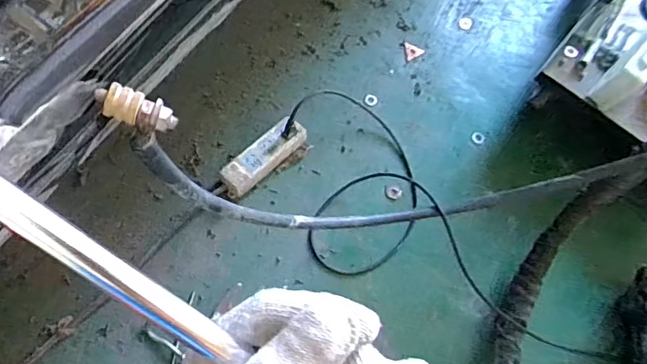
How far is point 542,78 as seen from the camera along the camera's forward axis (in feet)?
3.356

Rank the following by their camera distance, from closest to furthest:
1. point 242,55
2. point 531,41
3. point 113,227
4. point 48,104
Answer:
point 48,104, point 113,227, point 242,55, point 531,41

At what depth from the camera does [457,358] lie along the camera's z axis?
0.864 metres

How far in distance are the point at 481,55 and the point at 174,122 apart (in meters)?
0.903

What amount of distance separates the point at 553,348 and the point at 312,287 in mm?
508

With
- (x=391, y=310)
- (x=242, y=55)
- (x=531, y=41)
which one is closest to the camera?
(x=391, y=310)

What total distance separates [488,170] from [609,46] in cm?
30.4

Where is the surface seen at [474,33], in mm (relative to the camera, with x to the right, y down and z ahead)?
(303, -304, 1122)

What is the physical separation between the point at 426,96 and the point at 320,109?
0.716 ft

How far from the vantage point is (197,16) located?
15.94 inches

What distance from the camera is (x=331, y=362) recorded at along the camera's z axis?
197mm

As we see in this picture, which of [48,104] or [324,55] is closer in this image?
[48,104]

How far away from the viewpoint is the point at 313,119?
983mm

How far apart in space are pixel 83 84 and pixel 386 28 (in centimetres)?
85.6

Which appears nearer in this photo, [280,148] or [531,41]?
[280,148]

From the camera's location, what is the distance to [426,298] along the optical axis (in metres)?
0.897

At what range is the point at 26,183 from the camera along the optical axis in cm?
32.4

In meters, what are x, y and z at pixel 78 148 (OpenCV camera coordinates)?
(-0.187, -0.026, 0.357)

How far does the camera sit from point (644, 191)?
3.757ft

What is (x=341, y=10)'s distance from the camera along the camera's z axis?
1078mm

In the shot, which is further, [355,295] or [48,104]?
[355,295]

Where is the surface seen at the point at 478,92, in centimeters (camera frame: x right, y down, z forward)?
(30.1, -17.6, 107.5)

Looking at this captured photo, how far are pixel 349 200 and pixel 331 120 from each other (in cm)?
17.0
